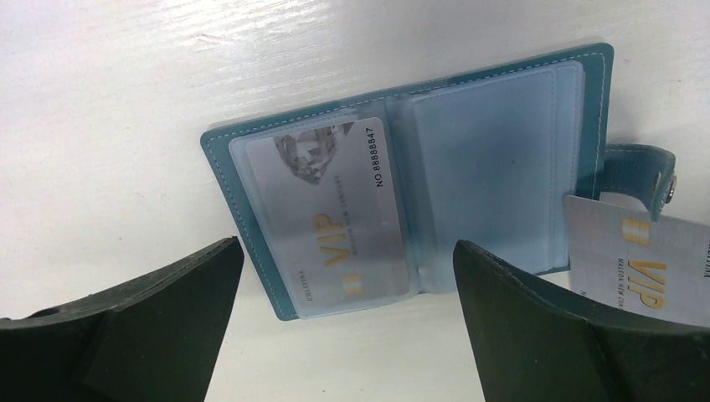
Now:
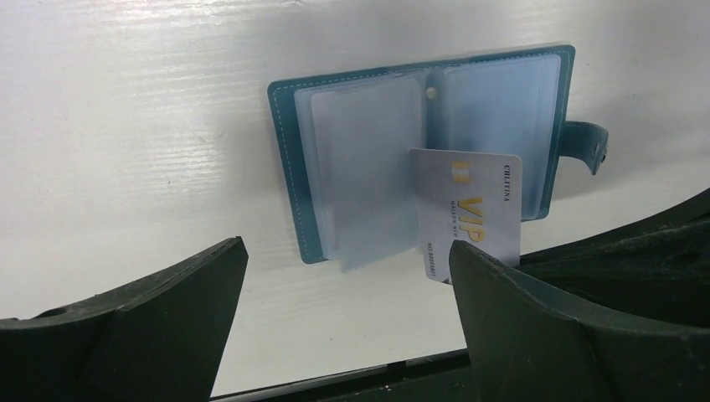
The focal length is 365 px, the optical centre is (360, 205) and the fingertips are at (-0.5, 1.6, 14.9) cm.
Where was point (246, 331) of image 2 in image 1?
[229, 379]
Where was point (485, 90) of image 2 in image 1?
[469, 117]
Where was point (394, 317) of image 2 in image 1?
[395, 371]
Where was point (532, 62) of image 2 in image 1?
[536, 75]
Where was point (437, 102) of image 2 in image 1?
[405, 138]
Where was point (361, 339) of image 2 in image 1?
[360, 392]
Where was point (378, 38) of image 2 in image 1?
[317, 66]
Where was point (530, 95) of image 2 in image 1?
[538, 117]
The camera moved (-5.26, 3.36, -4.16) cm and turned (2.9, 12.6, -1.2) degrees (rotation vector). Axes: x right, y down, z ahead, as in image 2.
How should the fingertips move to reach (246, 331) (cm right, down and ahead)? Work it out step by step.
In image 1: (229, 379)
Lens distortion: small
With the camera's turn undone = (229, 379) rotated by (-2.9, -12.6, 1.2) degrees = (119, 420)
Disparity in x = 119 − 246 = -127 px
Pixels from centre = 119 − 360 = -241 px
Depth = (focal length × move right − pixels from centre × move ahead) ÷ disparity = (365 × (-5.26) − (-241) × (-4.16)) ÷ (-127) = (-1919.9 − 1002.56) ÷ (-127) = -2922.46 ÷ (-127) = 23.0 cm
Right of the camera = (x − centre x) × depth ÷ focal length = (246 − 360) × 23.0 ÷ 365 = -7.2 cm
Down from the camera = (y − centre y) × depth ÷ focal length = (331 − 205) × 23.0 ÷ 365 = 7.9 cm
Offset = (right, down, depth) − fingertips = (-7.2, 7.9, 23.0) − (-0.5, 1.6, 14.9) = (-6.7, 6.3, 8.1) cm
Between the fingers? no
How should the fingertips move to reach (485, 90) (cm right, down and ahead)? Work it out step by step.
In image 1: (469, 117)
Lens distortion: small
With the camera's turn undone = (469, 117) rotated by (-2.9, -12.6, 1.2) degrees = (387, 141)
Disparity in x = 387 − 485 = -98 px
Pixels from centre = 387 − 360 = 27 px
Depth = (focal length × move right − pixels from centre × move ahead) ÷ disparity = (365 × (-5.26) − 27 × (-4.16)) ÷ (-98) = (-1919.9 − (-112.32)) ÷ (-98) = -1807.58 ÷ (-98) = 18.4 cm
Right of the camera = (x − centre x) × depth ÷ focal length = (485 − 360) × 18.4 ÷ 365 = 6.3 cm
Down from the camera = (y − centre y) × depth ÷ focal length = (90 − 205) × 18.4 ÷ 365 = -5.8 cm
Offset = (right, down, depth) − fingertips = (6.3, -5.8, 18.4) − (-0.5, 1.6, 14.9) = (6.8, -7.4, 3.5) cm
Between the fingers? no
